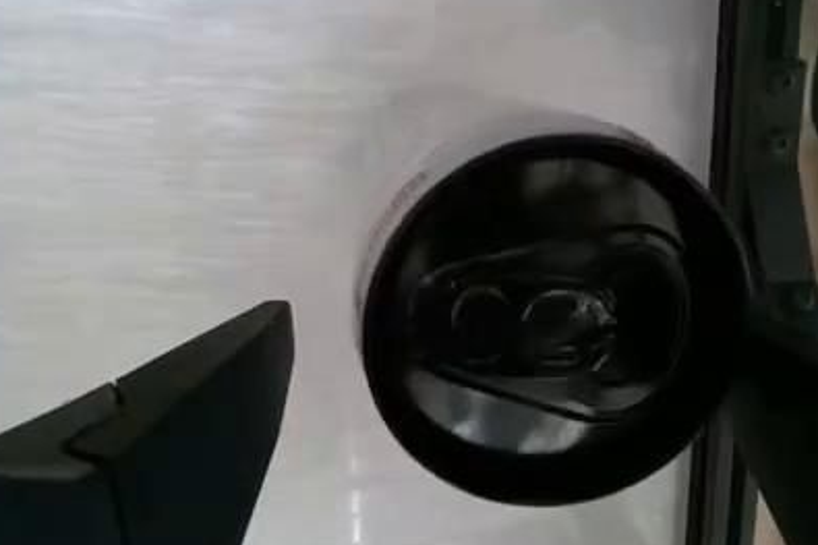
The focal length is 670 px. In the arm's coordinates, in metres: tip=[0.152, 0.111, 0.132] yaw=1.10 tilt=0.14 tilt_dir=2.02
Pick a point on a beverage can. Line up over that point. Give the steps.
Beverage can: pixel (543, 322)
Going straight down, the gripper lands at: (508, 330)
Offset right in the image ~ 0.002 m
Offset up in the image ~ 0.007 m
Image right, in the arm's axes = (cos(yaw), sin(yaw)) = (cos(1.10), sin(1.10)) = (0.454, 0.891)
Image up, in the arm's axes = (-sin(yaw), cos(yaw)) = (-0.891, 0.454)
Move = offset right * image right + offset up * image up = 0.002 * (0.454, 0.891) + 0.007 * (-0.891, 0.454) = (-0.005, 0.005) m
New position = tip + move = (0.152, 0.111) + (-0.005, 0.005) = (0.147, 0.116) m
Length of the move = sqrt((-0.005)**2 + 0.005**2) = 0.007 m
Already lined up (within 0.02 m)? 0.007 < 0.02, so yes
